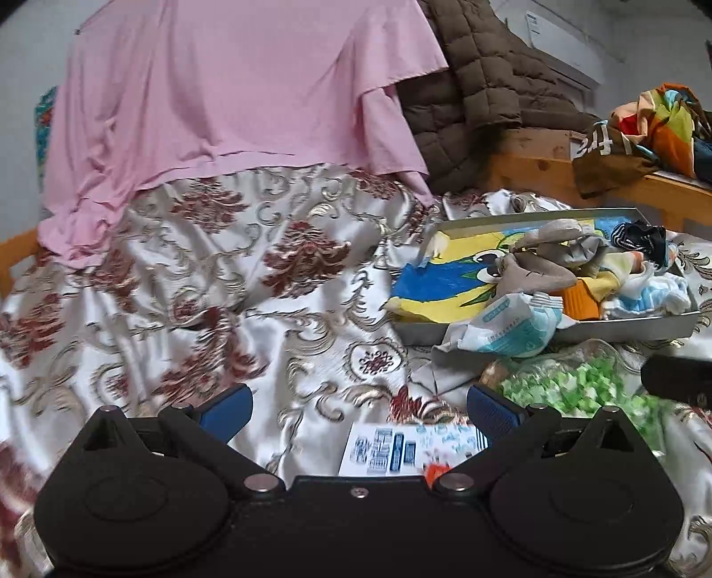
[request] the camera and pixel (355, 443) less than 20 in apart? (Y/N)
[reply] Y.
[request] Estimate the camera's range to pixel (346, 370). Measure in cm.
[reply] Around 33.8 cm.
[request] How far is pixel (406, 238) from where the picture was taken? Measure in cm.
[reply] Somewhere near 63.1 cm.
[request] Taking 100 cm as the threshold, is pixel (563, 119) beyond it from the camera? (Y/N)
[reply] N.
